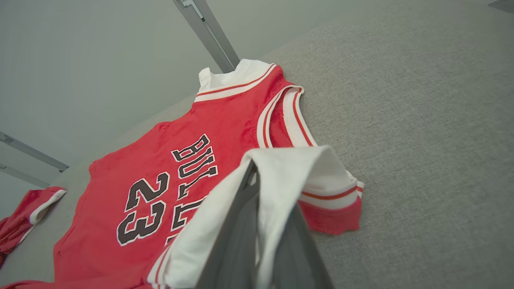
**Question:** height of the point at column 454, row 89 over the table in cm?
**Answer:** It's 0.0 centimeters up.

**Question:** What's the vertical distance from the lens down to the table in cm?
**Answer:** The camera is at 17.5 centimeters.

